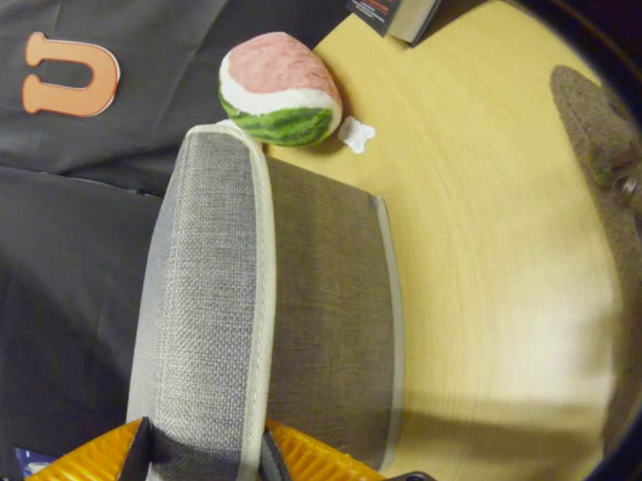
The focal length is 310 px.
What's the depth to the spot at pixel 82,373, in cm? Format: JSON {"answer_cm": 71.3}
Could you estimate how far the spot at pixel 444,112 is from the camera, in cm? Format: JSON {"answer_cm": 26.9}
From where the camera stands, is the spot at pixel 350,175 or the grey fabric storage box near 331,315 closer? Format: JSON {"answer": "grey fabric storage box near 331,315"}
